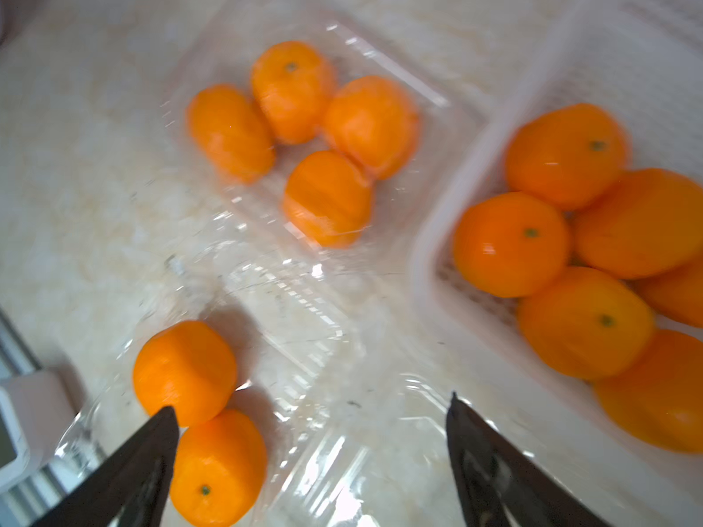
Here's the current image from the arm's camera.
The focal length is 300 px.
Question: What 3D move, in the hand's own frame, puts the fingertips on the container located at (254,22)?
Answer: 2.3 in to the left, 6.0 in up, 12.2 in forward

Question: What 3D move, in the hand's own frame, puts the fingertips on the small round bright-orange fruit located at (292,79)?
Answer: 0.6 in to the left, 3.9 in up, 8.2 in forward

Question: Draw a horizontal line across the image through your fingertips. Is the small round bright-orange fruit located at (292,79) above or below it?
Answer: above

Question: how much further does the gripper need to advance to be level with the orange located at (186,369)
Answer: 3.9 in

